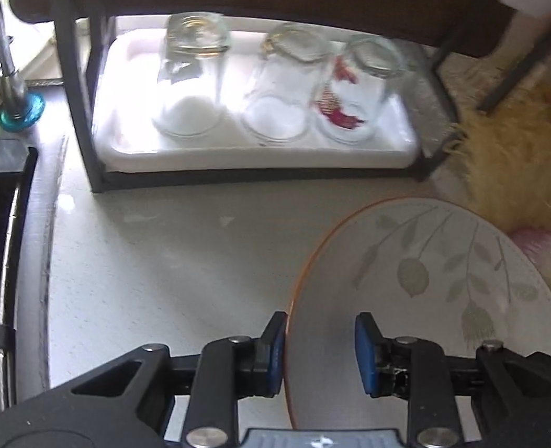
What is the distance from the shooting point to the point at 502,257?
8.06 inches

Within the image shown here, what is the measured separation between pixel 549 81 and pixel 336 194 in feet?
0.956

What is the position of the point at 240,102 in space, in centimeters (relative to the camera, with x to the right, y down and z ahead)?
(-3.0, -10.0, 31.5)

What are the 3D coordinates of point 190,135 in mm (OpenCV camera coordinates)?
(-66, -67, 291)

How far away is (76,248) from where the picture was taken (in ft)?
0.817

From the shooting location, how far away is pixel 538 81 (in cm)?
35.5

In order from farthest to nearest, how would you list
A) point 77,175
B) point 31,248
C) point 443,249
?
1. point 77,175
2. point 31,248
3. point 443,249

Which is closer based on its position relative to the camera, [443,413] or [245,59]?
[443,413]

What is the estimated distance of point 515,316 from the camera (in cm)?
20.0

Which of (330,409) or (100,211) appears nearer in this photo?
(330,409)

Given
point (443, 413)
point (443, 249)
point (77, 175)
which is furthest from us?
point (77, 175)

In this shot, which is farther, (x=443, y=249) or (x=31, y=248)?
(x=31, y=248)

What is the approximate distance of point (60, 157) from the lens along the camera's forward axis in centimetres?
27.6

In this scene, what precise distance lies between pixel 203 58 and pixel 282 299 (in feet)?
0.603

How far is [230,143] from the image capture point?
301 mm

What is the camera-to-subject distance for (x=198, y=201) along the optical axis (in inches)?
11.32

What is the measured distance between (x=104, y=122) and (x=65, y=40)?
0.420 ft

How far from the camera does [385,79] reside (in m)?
0.296

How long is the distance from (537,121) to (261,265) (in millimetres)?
241

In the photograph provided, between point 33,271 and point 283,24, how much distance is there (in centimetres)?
25.2

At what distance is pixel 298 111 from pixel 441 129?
0.432ft

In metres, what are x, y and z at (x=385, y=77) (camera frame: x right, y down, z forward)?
(0.086, -0.119, 0.294)

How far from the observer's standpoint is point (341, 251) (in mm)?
177
